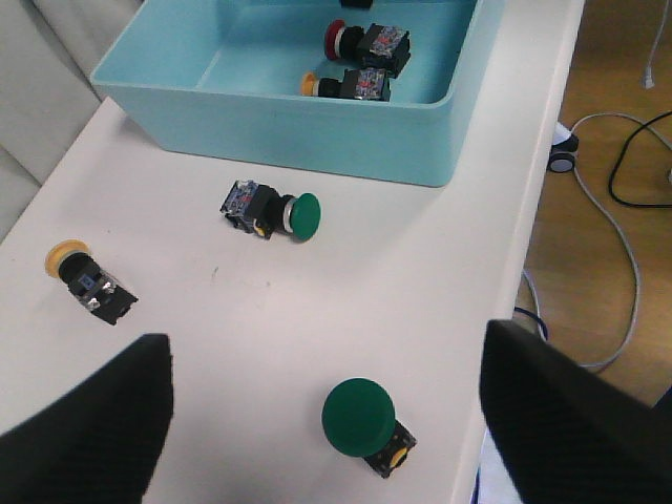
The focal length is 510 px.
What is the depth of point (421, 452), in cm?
31.6
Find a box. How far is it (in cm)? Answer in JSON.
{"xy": [206, 72], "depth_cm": 56.2}
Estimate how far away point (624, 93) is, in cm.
136.0
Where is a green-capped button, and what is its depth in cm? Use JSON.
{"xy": [358, 412], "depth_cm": 26.2}
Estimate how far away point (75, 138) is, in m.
0.57
